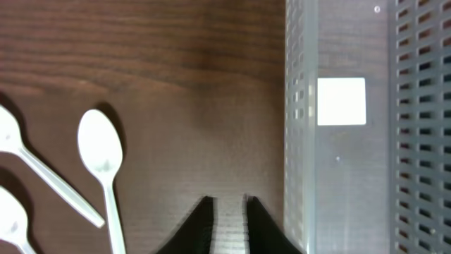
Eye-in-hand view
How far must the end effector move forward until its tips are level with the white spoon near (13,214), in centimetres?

roughly 8.1 centimetres

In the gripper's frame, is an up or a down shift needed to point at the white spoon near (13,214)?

down

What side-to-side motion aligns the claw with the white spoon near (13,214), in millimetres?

left by 196 millimetres

